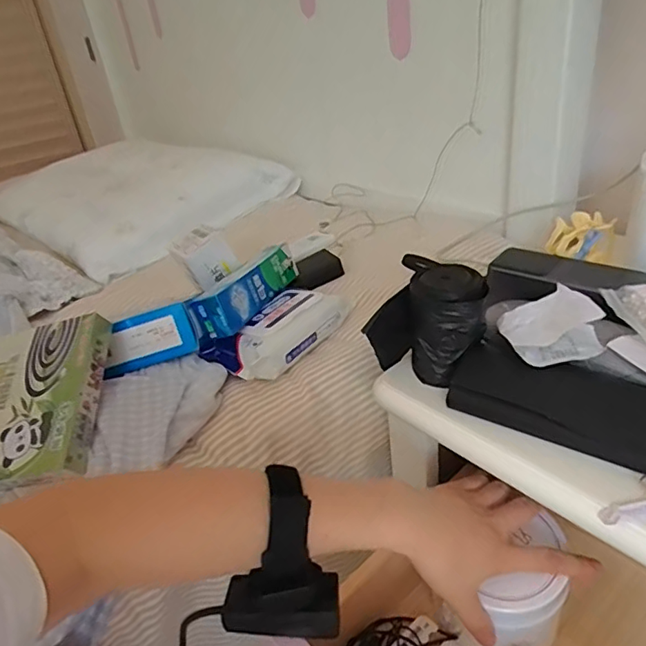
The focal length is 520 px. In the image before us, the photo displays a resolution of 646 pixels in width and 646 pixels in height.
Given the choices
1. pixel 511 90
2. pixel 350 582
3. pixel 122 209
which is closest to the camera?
pixel 350 582

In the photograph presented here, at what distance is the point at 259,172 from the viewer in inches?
39.81

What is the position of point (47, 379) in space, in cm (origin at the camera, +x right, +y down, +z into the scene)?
(-24.2, 4.9, 45.9)

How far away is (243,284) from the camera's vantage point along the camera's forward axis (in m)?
0.555

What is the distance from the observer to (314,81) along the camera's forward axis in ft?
3.090

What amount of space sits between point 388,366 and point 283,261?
0.244m

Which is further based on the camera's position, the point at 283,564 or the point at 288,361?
the point at 288,361

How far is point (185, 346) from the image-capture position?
518mm

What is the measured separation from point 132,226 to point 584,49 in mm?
696

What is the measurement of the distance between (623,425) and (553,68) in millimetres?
379

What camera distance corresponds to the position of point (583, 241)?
0.547 m

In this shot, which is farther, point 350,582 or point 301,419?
point 301,419

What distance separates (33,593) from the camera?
0.729 ft

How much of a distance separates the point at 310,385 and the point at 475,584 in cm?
23.0

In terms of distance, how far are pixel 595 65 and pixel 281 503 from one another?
0.574m

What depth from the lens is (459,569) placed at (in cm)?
33.7

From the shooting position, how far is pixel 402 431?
0.479m

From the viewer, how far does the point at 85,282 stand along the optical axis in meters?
0.786

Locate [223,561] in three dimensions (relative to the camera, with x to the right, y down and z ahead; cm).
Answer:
(-5.5, 13.1, 28.7)

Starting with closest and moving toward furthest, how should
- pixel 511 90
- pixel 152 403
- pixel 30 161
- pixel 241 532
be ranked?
pixel 241 532
pixel 152 403
pixel 511 90
pixel 30 161

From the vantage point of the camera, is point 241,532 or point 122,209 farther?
point 122,209

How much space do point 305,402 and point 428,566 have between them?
206 millimetres

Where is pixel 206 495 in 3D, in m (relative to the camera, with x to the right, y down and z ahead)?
(-0.064, 0.094, 0.283)
